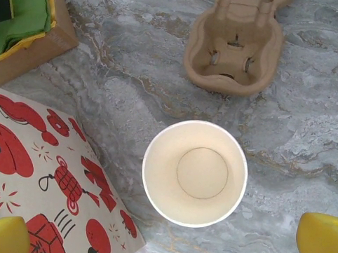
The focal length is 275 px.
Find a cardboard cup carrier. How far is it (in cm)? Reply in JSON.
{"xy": [240, 26], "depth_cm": 33.3}
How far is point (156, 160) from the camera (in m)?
0.261
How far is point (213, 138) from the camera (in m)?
0.271
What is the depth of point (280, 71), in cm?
35.1
